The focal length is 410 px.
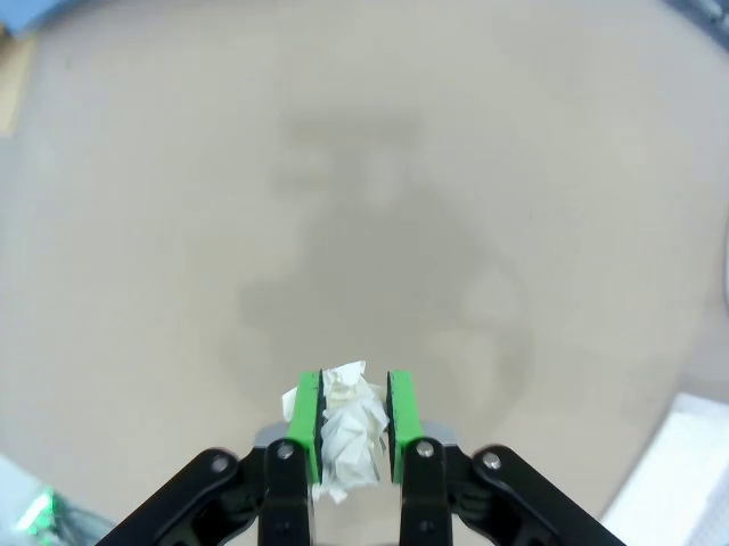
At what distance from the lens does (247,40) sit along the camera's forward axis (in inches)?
8.76

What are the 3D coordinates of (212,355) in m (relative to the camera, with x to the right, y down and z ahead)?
(-0.107, 0.051, 0.272)

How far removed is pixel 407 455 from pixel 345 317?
0.551 ft

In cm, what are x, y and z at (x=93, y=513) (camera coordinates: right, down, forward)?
(-28.5, 24.3, 31.7)

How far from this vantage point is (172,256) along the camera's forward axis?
0.839ft

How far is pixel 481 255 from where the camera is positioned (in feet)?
0.831

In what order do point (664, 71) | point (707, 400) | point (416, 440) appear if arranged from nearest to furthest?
point (416, 440) < point (664, 71) < point (707, 400)

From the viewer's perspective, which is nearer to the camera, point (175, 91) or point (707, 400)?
point (175, 91)

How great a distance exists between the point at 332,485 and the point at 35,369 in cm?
32.5

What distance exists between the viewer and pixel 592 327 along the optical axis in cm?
26.4

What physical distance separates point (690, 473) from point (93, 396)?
1.861 feet

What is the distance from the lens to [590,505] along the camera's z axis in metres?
0.303

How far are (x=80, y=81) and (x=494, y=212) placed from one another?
0.309 meters

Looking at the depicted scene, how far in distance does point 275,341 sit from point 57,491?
0.334m

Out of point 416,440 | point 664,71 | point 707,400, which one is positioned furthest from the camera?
point 707,400

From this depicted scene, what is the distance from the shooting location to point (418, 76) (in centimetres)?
22.8

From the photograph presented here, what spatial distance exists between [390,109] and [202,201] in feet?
0.430

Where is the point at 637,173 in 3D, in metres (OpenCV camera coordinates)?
(0.189, -0.076, 0.238)

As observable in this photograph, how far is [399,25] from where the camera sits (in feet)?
0.722

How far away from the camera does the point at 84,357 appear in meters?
0.275

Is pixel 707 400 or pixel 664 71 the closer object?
pixel 664 71

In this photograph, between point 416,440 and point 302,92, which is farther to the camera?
point 302,92

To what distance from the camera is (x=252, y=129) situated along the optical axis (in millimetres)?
237
